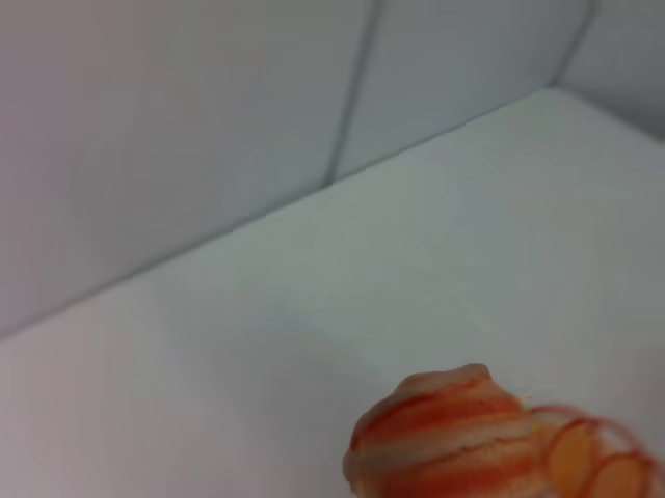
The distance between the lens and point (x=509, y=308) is 46.4 cm.
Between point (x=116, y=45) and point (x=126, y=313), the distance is 16.6 cm.
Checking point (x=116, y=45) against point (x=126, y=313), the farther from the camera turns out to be point (x=126, y=313).
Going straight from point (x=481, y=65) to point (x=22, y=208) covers 43.1 cm.
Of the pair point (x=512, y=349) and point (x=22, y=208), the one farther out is point (x=512, y=349).
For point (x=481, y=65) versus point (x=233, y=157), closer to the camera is point (x=233, y=157).
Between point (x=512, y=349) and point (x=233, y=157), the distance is 22.9 cm.
